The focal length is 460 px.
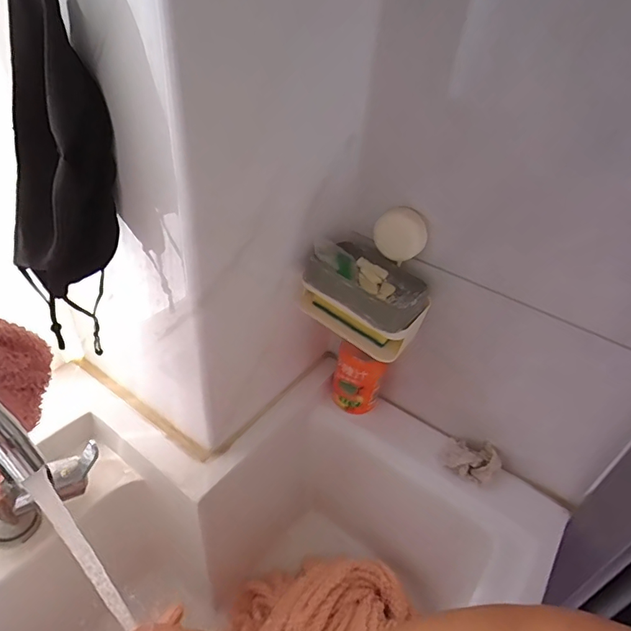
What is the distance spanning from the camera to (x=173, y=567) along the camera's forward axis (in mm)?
582

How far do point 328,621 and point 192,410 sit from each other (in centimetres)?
28.4

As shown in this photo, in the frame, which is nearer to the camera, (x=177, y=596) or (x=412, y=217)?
(x=412, y=217)

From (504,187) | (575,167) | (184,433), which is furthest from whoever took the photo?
(184,433)

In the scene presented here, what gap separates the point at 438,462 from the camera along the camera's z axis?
0.562 metres

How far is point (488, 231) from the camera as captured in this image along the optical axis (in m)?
0.439

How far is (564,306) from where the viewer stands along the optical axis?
432 mm

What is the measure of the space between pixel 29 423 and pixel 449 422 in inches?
18.49

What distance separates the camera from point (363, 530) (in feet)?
2.177

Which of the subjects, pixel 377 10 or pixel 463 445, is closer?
pixel 377 10

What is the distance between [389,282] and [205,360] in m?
0.215

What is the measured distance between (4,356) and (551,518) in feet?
1.836

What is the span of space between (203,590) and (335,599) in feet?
0.604

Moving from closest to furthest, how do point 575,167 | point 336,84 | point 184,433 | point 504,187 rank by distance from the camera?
point 575,167, point 504,187, point 336,84, point 184,433

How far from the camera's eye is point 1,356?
289 millimetres

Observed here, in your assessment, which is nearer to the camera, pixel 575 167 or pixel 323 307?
pixel 575 167

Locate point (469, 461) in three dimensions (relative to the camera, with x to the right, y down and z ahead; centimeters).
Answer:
(18.0, 17.0, 53.2)

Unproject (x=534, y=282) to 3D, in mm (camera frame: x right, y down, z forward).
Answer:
(211, -31, 439)

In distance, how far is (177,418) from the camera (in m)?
0.535

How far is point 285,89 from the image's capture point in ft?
1.633

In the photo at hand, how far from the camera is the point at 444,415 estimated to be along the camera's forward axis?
597mm

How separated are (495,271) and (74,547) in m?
0.421

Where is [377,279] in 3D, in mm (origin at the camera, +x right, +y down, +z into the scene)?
(68, -40, 505)
